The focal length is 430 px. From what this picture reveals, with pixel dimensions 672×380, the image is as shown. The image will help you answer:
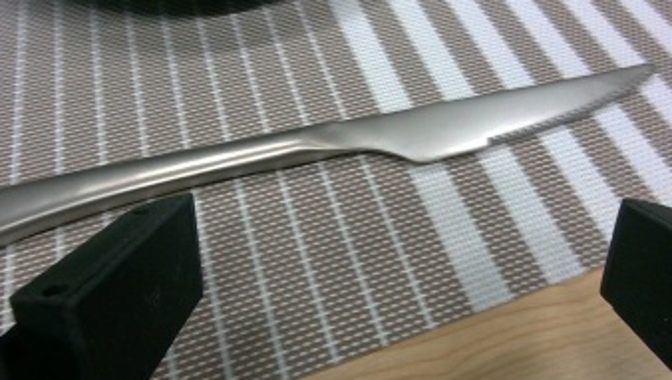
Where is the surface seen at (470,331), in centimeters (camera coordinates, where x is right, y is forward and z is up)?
(3.4, 10.8, -3.6)

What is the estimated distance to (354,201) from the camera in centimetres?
12.8

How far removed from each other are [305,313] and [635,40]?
0.159 metres

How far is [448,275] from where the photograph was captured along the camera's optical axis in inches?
4.54

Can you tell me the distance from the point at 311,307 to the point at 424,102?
3.08 inches

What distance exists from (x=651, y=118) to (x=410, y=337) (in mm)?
113

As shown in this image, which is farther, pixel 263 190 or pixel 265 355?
pixel 263 190

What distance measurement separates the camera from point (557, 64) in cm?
15.4

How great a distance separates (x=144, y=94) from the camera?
151 mm

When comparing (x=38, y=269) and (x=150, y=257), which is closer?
(x=150, y=257)

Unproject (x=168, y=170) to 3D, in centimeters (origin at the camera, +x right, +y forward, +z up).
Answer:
(-4.9, 12.8, 0.6)

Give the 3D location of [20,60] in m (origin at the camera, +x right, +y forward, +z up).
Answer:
(-0.113, 0.161, 0.046)

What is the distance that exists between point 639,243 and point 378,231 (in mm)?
64

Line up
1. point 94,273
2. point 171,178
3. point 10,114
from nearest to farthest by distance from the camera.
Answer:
point 94,273, point 171,178, point 10,114

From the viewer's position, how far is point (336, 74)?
0.503ft

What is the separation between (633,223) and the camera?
0.254 ft

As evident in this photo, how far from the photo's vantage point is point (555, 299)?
0.111 meters

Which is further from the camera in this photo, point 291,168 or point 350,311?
point 291,168

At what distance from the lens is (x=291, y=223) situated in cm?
12.5

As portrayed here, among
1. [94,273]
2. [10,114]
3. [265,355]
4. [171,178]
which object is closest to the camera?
[94,273]

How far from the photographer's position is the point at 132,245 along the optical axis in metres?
0.070

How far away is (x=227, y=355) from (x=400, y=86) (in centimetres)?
10.1

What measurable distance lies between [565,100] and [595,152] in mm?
20
